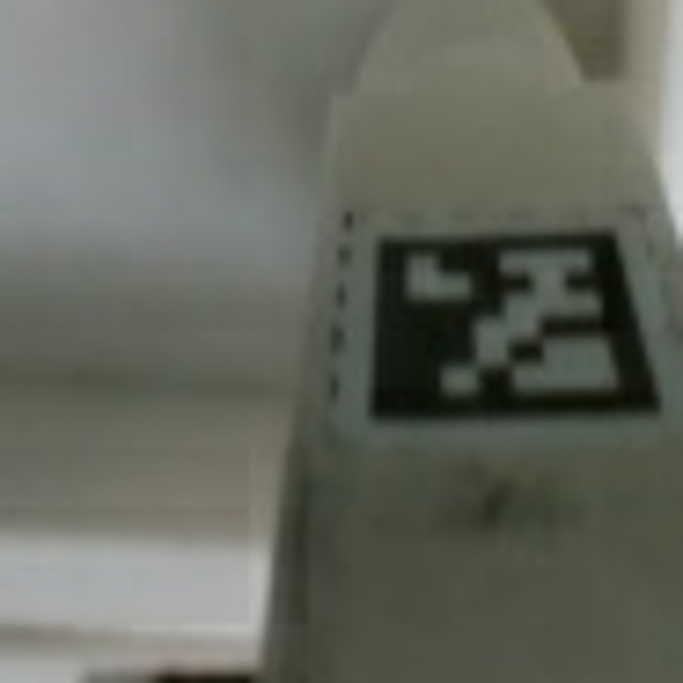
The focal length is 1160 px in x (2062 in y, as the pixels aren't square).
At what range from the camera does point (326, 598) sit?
0.218 feet

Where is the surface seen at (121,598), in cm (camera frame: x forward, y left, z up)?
(13.8, 2.5, -1.6)

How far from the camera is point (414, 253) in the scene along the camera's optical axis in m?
0.09

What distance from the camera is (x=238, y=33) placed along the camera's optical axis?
0.489 feet

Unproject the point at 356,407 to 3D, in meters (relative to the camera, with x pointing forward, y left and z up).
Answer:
(0.077, -0.001, -0.002)

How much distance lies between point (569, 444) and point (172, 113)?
8.9cm

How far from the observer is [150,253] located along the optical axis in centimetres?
15.6

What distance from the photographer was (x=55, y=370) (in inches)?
6.28

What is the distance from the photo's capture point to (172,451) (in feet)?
0.49

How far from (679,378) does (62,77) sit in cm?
9.7

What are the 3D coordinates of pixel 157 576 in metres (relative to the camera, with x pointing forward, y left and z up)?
(0.138, 0.021, -0.015)

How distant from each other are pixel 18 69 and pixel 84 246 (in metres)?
0.01

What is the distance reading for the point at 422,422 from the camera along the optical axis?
0.248 feet

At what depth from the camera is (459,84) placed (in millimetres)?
108

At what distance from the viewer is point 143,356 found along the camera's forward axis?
0.520 feet
